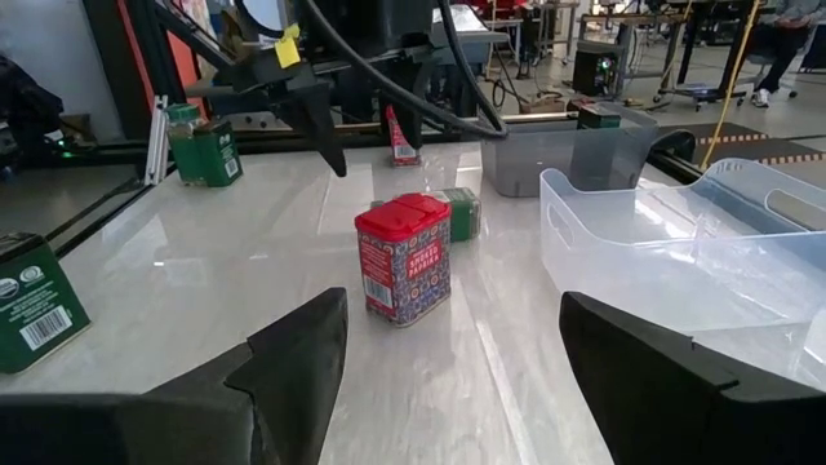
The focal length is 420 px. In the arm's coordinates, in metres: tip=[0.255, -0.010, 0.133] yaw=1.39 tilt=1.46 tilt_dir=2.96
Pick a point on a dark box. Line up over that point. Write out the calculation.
Dark box: at (31, 304)
Spot straight below the gripper: below the image
Offset right in the image ≈ -0.278 m
Offset up in the image ≈ 0.144 m
Image right, in the arm's axes = (cos(yaw), sin(yaw)) = (cos(1.39), sin(1.39)) = (0.180, 0.984)
Image up, in the arm's axes = (-sin(yaw), cos(yaw)) = (-0.984, 0.180)
Move = offset right × image right + offset up × image up = -0.278 × (0.180, 0.984) + 0.144 × (-0.984, 0.180) = (-0.192, -0.248) m
Goal = tip + move = (0.255, -0.010) + (-0.192, -0.248) = (0.063, -0.258) m
Length of the move = √((-0.192)² + (-0.248)²) = 0.314 m
Lined up already (within 0.02 m)? 0.314 ≥ 0.02, so no
